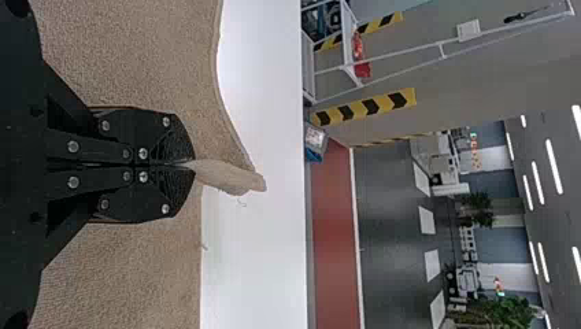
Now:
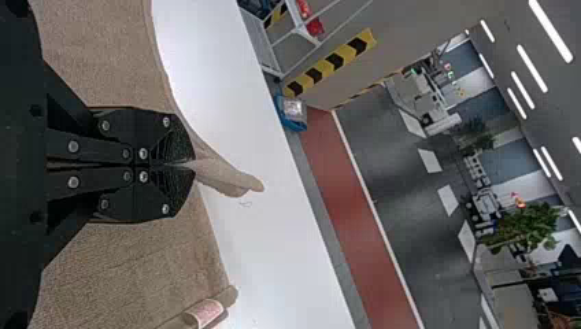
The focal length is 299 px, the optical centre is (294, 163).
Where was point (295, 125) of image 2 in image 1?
[310, 154]
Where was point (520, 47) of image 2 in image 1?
[548, 141]
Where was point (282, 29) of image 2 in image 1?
[330, 61]
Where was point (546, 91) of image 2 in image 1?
[560, 192]
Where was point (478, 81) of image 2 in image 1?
[497, 158]
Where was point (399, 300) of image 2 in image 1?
out of view
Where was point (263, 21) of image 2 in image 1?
[314, 43]
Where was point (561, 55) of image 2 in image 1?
out of view
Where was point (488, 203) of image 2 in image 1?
[469, 281]
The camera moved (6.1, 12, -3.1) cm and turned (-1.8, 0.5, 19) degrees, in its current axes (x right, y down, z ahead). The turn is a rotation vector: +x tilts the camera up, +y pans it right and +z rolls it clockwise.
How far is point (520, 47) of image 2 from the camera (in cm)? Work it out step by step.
Match in image 1: (548, 141)
Lens distortion: small
Without the rotation = (548, 141) rotated by (1.8, -0.5, -19) degrees = (523, 51)
Shift in y = 51 - 47 = 4 px, too small to triangulate
Depth by eye ~ 657.6 cm
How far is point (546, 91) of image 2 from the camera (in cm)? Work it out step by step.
Match in image 1: (560, 192)
Lens distortion: small
Without the rotation = (560, 192) rotated by (1.8, -0.5, -19) degrees = (549, 95)
Shift in y = 95 - 91 = 4 px, too small to triangulate
Depth by eye ~ 620.9 cm
